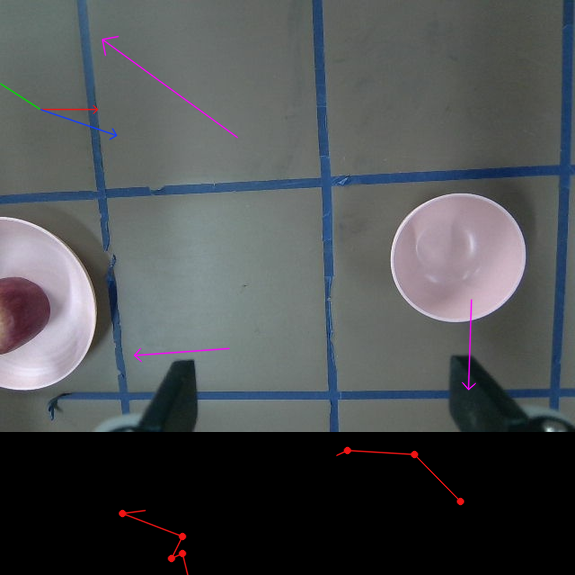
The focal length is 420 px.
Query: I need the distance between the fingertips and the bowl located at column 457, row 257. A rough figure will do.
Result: 12 inches
